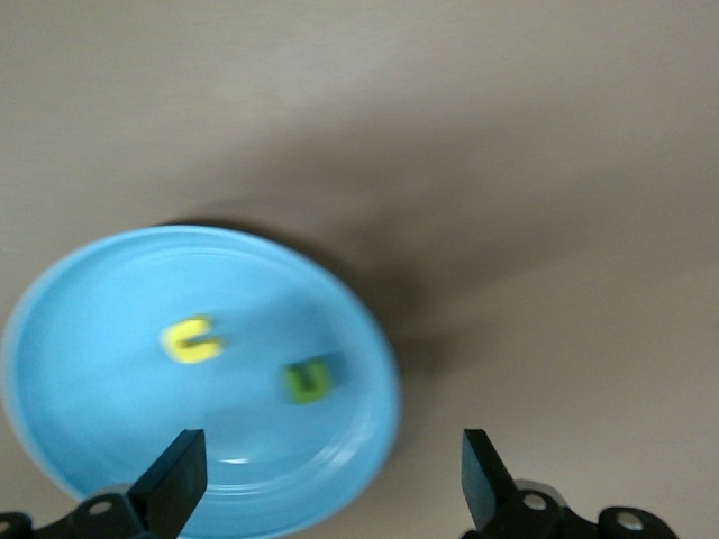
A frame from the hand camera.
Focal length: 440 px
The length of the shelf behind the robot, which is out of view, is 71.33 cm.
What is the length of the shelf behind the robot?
The shelf behind the robot is 71.33 cm long.
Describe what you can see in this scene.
A round blue plate sits on a plain beige-grey surface, with a yellow letter and a green letter on it. Two black gripper fingers reach in from the bottom of the view, and dark shadows fall across the surface.
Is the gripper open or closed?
The gripper is open, with a wide gap between its fingers.
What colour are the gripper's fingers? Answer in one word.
Black
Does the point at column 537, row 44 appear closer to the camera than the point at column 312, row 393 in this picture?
Yes
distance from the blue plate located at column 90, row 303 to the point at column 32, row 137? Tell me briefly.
3.2 inches or so.
